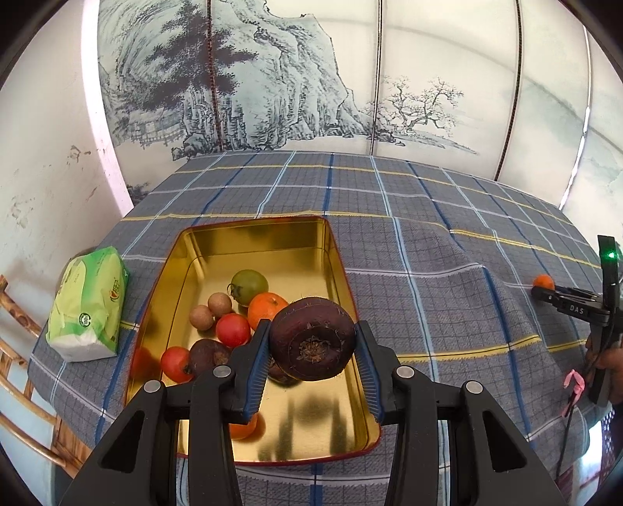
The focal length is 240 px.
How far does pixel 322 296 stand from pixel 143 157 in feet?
2.926

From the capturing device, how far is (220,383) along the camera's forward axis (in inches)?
2.62

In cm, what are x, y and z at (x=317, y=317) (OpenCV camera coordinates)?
(0.2, 2.3, 10.0)

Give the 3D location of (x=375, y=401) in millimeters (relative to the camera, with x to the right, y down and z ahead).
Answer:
(21, 45, 67)

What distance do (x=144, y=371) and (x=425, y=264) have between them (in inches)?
12.84

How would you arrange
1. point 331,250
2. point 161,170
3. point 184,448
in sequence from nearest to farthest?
point 184,448 → point 331,250 → point 161,170

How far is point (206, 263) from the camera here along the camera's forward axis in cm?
28.1

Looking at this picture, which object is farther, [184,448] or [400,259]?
[400,259]

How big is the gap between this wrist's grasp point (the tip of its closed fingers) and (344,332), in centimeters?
3.3

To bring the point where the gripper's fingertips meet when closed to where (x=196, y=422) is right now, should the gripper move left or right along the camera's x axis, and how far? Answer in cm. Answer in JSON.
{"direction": "left", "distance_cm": 3.1}

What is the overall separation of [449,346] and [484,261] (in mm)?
168

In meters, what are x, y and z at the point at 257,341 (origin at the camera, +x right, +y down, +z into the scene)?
(-0.023, 0.033, 0.095)

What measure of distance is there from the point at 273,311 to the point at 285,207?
0.225m

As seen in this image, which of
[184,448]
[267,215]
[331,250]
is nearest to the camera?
[184,448]

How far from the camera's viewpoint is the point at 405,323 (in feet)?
0.736

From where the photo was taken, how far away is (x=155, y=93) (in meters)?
0.511

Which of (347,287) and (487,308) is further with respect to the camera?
(487,308)

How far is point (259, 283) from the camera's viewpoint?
8.76 inches

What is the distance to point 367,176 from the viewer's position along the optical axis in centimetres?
48.4

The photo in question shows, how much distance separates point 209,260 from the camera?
11.17 inches

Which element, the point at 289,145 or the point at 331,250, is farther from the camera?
the point at 289,145

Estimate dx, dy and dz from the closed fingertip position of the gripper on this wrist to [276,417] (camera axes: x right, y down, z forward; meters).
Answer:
(-0.028, 0.087, 0.029)

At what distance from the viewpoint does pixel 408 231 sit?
0.317m

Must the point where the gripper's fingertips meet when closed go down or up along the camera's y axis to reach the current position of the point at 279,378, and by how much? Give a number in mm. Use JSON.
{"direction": "down", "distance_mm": 58}

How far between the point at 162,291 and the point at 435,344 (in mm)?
274

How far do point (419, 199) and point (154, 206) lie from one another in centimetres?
52.6

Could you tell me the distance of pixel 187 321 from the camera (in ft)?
0.722
